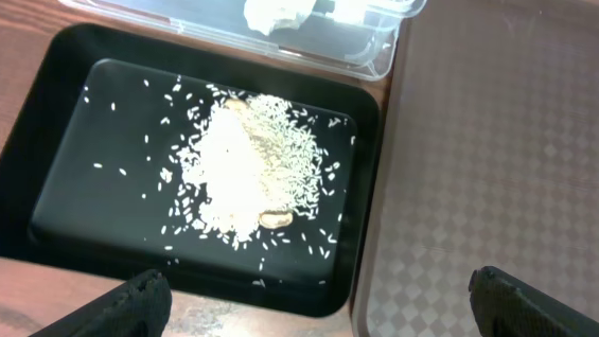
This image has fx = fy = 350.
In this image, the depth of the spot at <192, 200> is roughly 0.298 m.
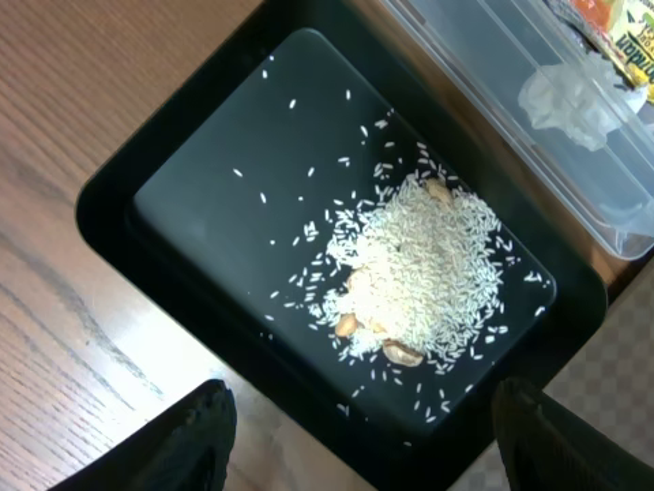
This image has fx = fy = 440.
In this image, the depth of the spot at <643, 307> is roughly 0.299 m.
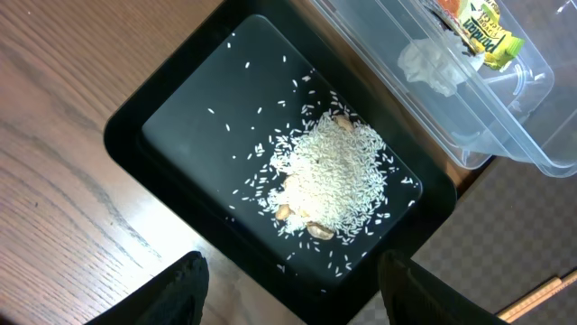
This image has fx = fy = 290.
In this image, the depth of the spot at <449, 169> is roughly 0.310 m.
